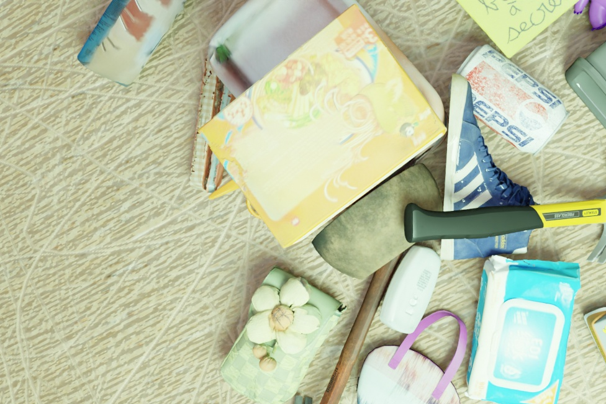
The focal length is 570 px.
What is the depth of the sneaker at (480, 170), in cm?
68.0
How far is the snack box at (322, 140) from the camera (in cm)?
57.0
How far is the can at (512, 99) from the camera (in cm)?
69.8
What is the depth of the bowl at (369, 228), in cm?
66.9
